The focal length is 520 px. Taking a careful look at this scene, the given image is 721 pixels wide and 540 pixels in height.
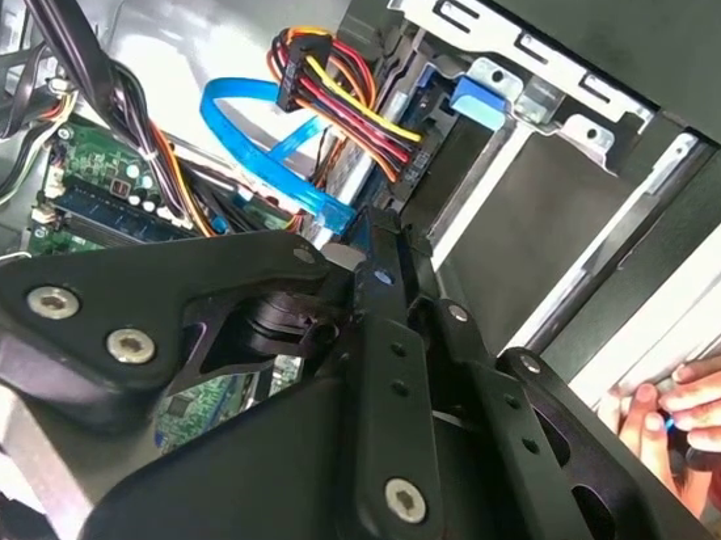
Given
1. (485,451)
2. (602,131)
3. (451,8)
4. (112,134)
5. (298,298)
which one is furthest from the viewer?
(112,134)

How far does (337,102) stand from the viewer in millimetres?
164

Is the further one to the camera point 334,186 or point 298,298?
point 334,186

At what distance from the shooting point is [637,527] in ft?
0.289

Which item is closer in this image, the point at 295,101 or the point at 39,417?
the point at 39,417

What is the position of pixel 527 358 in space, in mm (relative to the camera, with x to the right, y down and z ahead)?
(40, 21, 125)

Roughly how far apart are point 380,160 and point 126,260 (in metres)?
0.100

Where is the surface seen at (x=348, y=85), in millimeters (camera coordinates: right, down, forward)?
(-5, -72, 204)

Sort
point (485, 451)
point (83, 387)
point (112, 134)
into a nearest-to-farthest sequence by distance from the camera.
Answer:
1. point (83, 387)
2. point (485, 451)
3. point (112, 134)

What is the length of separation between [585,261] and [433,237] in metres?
0.052

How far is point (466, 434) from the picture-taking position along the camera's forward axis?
9.3 cm

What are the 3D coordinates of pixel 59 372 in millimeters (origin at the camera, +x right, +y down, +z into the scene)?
(-38, 13, 65)

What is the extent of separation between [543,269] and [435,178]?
0.076 meters

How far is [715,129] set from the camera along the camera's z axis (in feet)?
0.484

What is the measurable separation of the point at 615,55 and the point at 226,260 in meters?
0.115

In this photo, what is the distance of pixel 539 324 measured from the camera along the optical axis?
0.188 meters

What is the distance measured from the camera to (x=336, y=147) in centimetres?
25.1

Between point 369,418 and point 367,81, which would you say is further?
point 367,81

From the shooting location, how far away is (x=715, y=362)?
0.402 m

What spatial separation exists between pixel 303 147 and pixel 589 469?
10.18 inches

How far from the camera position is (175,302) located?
0.083 m

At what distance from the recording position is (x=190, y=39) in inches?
11.61

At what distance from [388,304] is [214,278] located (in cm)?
3.9
